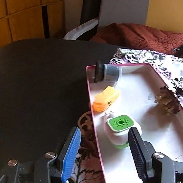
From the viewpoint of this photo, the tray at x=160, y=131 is nine inches away.
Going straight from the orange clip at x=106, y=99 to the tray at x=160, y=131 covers five inches.
